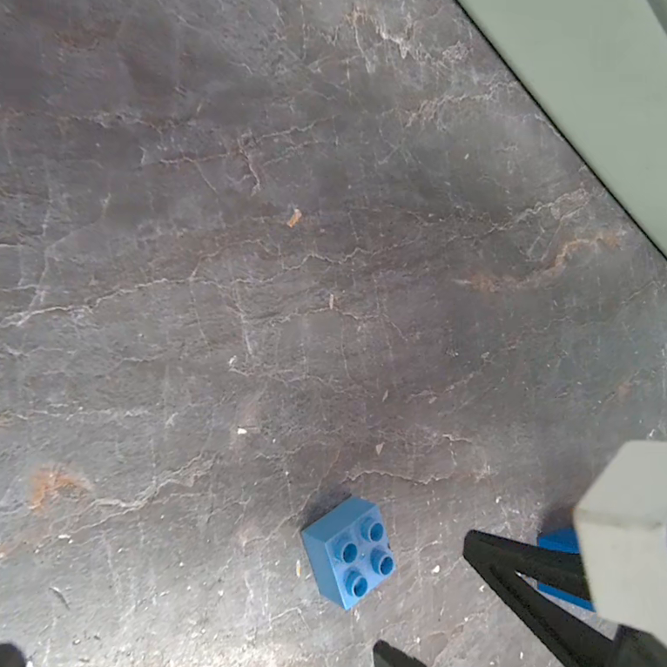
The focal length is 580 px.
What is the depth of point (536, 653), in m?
0.36
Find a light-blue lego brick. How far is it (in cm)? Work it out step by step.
Pixel: (348, 546)
Edges: (311, 568), (389, 538)
Size in pixels = sqrt((389 - 311)^2 + (568 - 538)^2) = 84 px
True size ≈ 3.7 cm
Depth = focal length * true size / size in pixels = 580 * 3.7 / 84 = 25.5 cm
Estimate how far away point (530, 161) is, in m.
0.35
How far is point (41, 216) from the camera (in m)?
0.20
